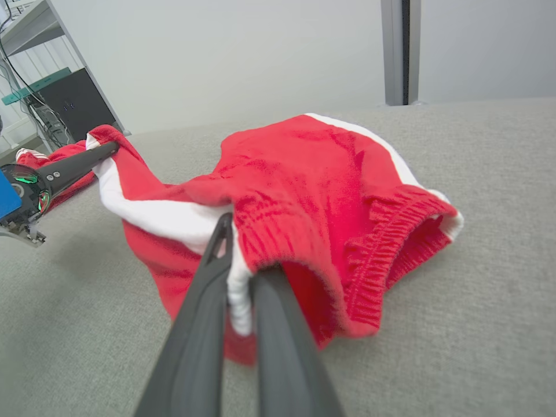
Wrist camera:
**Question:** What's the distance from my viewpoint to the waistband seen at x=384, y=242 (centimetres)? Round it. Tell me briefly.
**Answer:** Around 15 centimeters.

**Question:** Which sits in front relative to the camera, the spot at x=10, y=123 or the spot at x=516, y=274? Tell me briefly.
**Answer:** The nearer one is the spot at x=516, y=274.

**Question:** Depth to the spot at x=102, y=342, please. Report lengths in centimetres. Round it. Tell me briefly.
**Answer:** I'd say 20 centimeters.

